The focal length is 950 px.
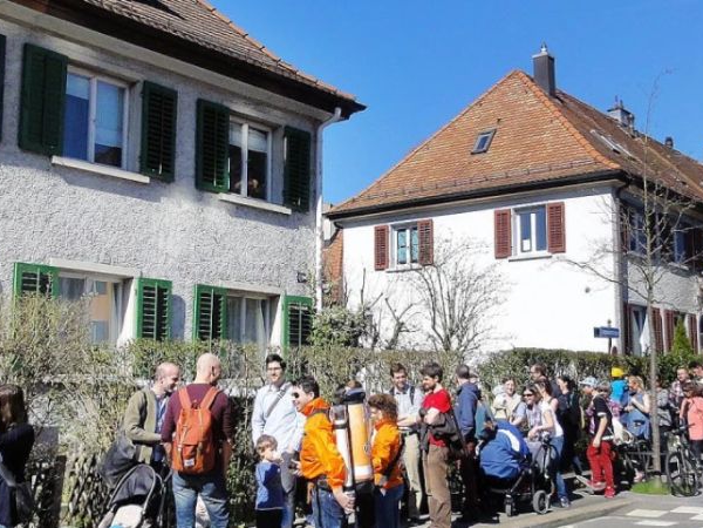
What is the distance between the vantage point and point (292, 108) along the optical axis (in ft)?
56.2

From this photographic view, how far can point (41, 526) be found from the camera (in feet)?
27.8

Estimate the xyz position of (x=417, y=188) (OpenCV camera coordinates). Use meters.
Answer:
(2.10, -2.41, 30.57)

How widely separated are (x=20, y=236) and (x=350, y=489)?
23.1ft

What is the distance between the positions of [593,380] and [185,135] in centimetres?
863

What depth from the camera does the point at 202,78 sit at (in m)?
15.4

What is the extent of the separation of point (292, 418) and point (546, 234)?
19224 millimetres

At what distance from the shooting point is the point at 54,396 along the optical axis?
9439 millimetres

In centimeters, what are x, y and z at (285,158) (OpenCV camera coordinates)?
(-118, -187, 1693)

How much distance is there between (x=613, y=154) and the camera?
29.8 meters

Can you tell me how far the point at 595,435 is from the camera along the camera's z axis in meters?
13.7

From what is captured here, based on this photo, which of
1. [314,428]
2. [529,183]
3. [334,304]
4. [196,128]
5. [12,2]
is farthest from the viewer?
[529,183]

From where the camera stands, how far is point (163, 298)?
47.0 ft

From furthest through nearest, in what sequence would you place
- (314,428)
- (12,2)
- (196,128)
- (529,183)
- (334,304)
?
(529,183) → (334,304) → (196,128) → (12,2) → (314,428)

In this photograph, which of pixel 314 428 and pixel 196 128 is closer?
pixel 314 428

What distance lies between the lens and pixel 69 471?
918 cm

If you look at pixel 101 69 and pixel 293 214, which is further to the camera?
pixel 293 214

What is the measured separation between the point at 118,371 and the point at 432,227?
20.8 meters

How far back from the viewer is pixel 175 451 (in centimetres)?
747

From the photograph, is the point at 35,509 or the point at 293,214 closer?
the point at 35,509

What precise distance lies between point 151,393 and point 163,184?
23.0 ft

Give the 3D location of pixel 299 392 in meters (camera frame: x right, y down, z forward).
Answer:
(-0.49, 1.20, 8.94)

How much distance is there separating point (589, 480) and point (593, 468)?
158 cm
